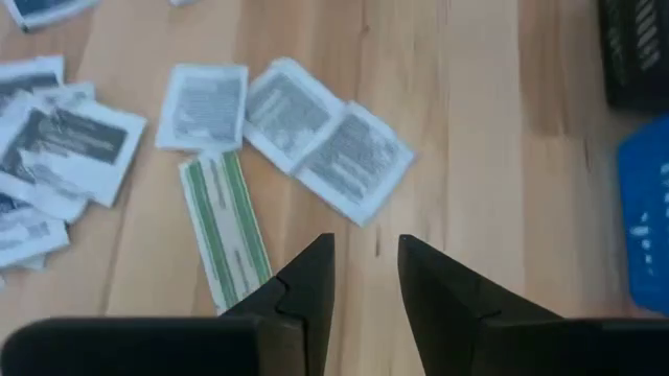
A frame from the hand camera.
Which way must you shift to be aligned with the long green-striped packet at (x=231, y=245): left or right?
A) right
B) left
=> B
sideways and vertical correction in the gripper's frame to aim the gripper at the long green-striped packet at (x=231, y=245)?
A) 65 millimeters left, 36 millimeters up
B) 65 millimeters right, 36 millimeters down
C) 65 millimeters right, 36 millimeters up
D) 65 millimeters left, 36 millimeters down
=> D
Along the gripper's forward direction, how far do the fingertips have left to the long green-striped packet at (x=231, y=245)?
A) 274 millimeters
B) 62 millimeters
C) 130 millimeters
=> B
